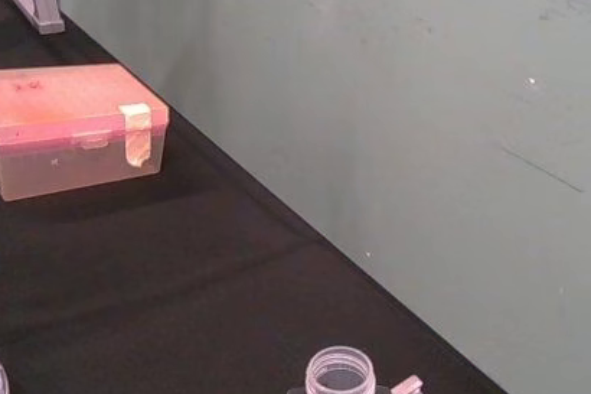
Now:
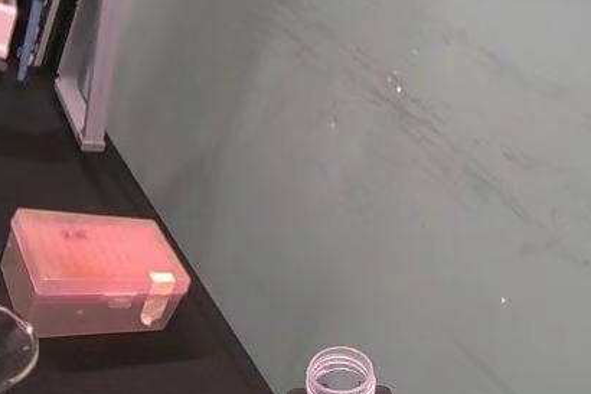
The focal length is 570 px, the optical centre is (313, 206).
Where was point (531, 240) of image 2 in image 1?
[550, 3]
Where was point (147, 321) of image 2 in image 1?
[136, 163]
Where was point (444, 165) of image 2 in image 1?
out of view
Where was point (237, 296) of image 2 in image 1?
[263, 171]
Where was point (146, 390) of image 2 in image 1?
[149, 227]
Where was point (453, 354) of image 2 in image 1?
[491, 156]
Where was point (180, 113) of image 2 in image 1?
[158, 3]
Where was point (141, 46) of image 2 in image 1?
out of view
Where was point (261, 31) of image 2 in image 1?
out of view
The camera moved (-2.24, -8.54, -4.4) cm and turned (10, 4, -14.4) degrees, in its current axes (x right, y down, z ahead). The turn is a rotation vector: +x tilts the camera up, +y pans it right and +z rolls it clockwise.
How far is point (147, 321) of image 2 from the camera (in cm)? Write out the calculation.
Match in image 1: (136, 163)
Lens distortion: small
Without the rotation = (136, 163) rotated by (-10, -4, 14.4) degrees = (97, 213)
Parallax in y = 213 − 321 = -108 px
Pixels from centre = 213 − 206 = 7 px
Depth = (focal length × move down − pixels from centre × move ahead) ÷ parallax = (570 × (-8.54) − 7 × (-4.4)) ÷ (-108) = (-4867.8 − (-30.8)) ÷ (-108) = -4837 ÷ (-108) = 44.8 cm
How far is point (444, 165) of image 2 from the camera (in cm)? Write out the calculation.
Match in image 1: out of view, so can't triangulate
Depth ≈ 77.4 cm
